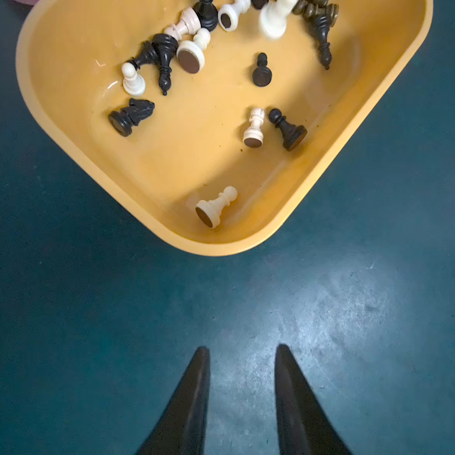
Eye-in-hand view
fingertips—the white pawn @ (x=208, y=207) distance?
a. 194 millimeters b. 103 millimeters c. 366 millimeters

b

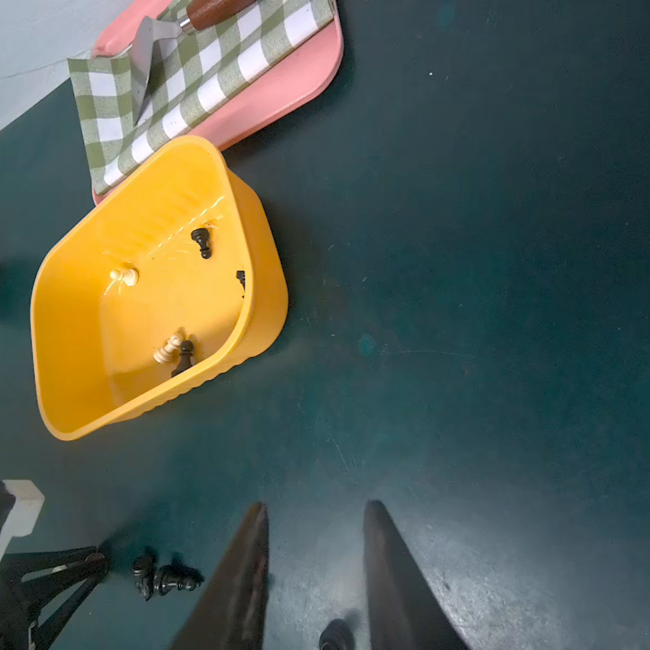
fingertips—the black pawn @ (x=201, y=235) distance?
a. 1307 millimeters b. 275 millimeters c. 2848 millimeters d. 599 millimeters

b

